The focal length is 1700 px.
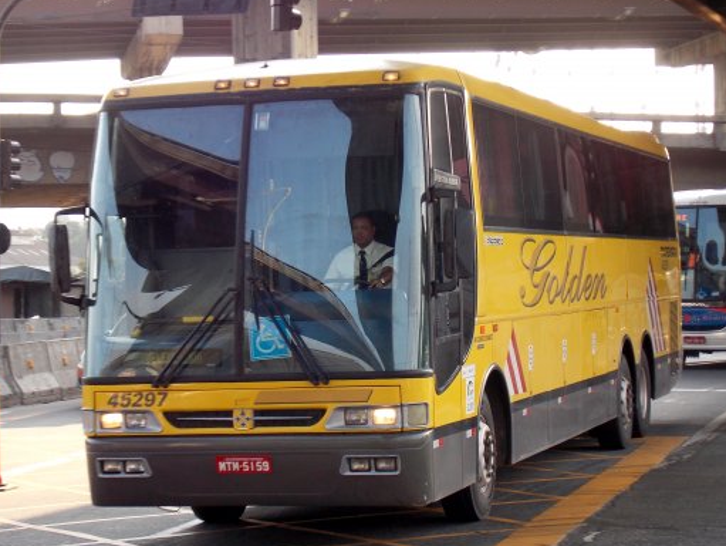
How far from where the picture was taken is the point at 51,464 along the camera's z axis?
56.1ft

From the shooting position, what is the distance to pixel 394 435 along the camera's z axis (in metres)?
10.2

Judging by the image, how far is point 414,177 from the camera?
10.5 metres

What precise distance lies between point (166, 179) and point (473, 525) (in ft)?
10.4

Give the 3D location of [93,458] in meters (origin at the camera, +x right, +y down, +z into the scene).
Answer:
(-1.69, 1.16, 10.63)

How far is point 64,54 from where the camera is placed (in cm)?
6554

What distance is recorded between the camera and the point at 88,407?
10.7m

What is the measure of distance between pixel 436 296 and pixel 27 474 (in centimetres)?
694

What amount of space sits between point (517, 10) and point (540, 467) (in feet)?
144

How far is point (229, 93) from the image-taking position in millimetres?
10883

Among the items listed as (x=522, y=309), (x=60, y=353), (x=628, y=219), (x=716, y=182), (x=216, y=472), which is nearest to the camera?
(x=216, y=472)

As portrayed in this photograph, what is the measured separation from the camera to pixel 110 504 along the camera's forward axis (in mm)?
10613

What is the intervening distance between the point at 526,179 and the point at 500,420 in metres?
2.05

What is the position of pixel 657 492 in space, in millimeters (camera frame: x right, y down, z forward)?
(2244, 1674, 12983)

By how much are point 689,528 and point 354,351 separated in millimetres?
2633

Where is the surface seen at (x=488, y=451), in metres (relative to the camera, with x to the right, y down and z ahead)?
(0.88, 1.25, 11.92)

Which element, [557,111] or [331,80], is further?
[557,111]

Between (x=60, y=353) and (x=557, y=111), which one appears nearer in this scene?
(x=557, y=111)

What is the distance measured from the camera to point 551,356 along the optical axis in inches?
549

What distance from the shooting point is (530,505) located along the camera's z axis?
41.1 ft

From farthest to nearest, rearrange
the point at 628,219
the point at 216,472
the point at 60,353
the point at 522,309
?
the point at 60,353 > the point at 628,219 > the point at 522,309 > the point at 216,472

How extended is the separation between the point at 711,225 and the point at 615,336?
50.6ft

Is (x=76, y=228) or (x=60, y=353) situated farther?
(x=60, y=353)
